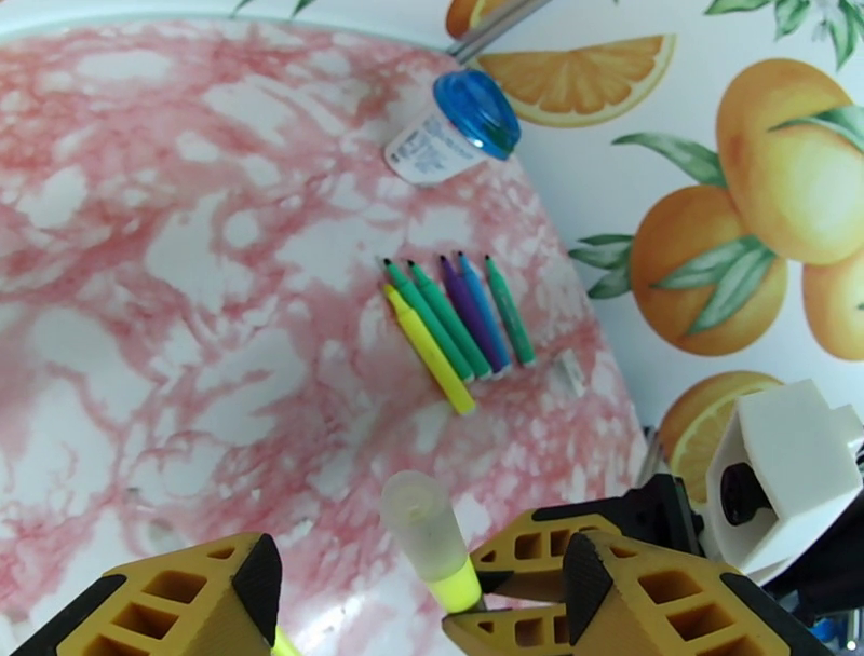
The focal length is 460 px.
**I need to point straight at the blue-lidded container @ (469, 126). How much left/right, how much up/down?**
right 38 mm, up 76 mm

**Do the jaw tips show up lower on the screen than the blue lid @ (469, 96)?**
yes

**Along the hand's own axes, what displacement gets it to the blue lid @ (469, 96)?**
right 39 mm, up 103 mm, forward 346 mm

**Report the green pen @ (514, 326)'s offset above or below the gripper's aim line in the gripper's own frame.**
down 121 mm

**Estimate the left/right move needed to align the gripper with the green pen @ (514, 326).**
right 93 mm

